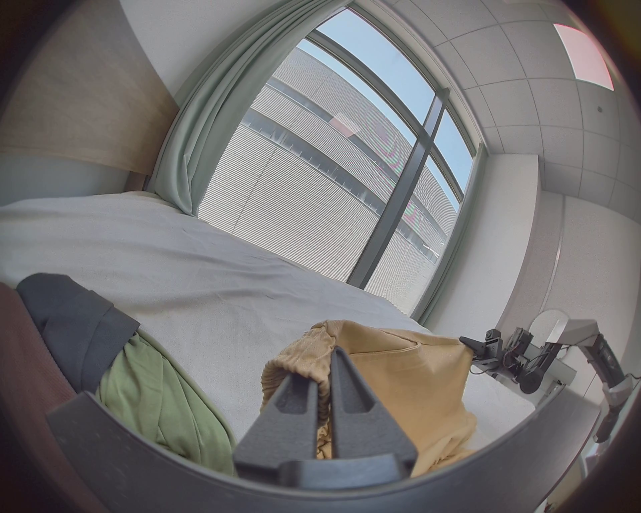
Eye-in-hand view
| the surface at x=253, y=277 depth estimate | 0.499 m. |
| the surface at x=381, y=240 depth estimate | 1.395 m. |
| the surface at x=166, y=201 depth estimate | 0.648 m. |
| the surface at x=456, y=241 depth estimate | 1.707 m. |
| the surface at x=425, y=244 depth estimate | 1.673 m. |
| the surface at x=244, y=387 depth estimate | 0.166 m. |
